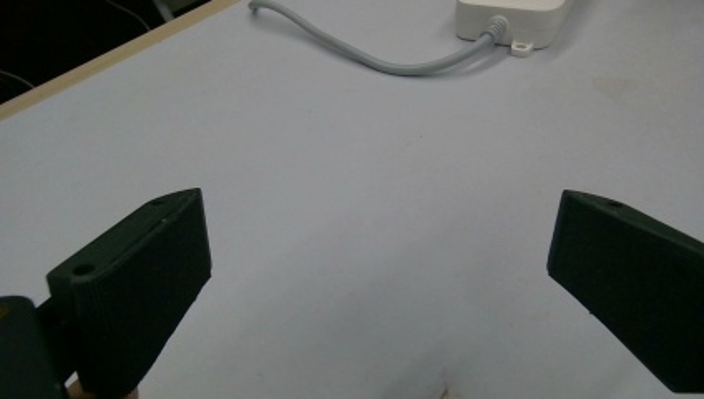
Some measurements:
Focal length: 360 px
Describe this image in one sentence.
Two dark gripper fingers are spread open over a mostly empty pale tabletop, with a white plastic unit and its grey cord near the far edge.
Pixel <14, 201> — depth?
24.8 centimeters, roughly.
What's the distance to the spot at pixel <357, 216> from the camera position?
It's roughly 19.0 centimeters from the lens.
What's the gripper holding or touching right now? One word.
Nothing
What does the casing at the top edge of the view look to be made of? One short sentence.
It looks like white plastic.
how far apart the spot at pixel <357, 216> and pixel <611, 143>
I get 14.0 centimeters.
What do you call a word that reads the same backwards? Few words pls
A palindrome
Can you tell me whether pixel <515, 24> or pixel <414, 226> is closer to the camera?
The closer one is pixel <414, 226>.
